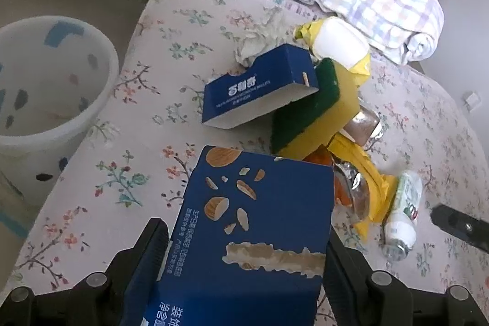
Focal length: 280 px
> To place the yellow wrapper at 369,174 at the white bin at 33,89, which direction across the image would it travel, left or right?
left
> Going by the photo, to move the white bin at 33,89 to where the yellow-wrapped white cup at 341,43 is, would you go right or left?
right
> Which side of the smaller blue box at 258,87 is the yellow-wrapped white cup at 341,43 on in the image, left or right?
right
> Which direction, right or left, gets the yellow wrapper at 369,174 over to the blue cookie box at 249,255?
left
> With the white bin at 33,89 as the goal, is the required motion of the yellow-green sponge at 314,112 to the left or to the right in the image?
left
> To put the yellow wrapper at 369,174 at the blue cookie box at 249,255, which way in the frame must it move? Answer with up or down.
down
